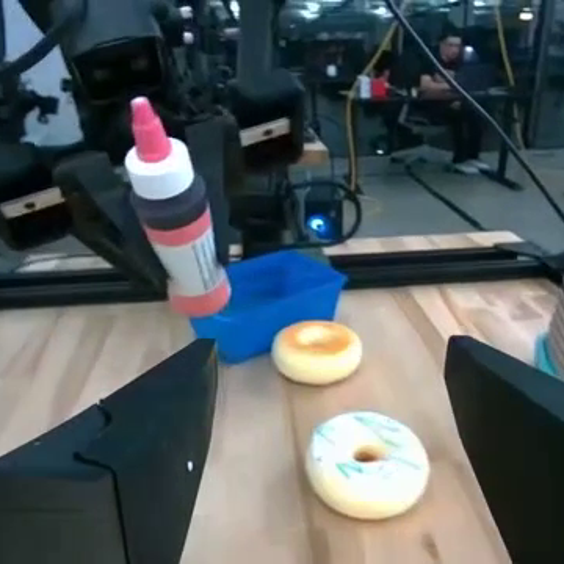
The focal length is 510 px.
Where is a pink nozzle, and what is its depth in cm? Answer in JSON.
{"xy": [152, 143], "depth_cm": 20.7}
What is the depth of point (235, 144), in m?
0.280
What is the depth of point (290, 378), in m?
0.462
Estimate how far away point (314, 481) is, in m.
0.332
